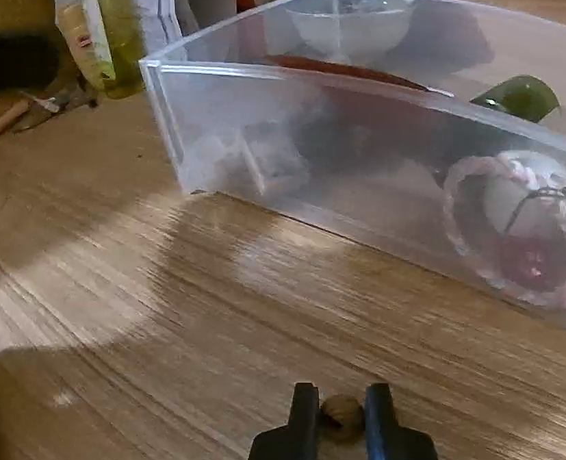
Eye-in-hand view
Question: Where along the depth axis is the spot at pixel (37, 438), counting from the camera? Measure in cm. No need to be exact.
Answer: 13 cm.

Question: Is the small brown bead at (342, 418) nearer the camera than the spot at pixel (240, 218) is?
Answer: Yes.

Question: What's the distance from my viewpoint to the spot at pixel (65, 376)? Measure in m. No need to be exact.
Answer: 0.15 m.

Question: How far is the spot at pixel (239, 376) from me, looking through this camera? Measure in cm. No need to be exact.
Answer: 14 cm.

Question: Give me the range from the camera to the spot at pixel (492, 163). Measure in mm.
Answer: 111 mm.

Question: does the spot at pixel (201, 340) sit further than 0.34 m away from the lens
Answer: No.

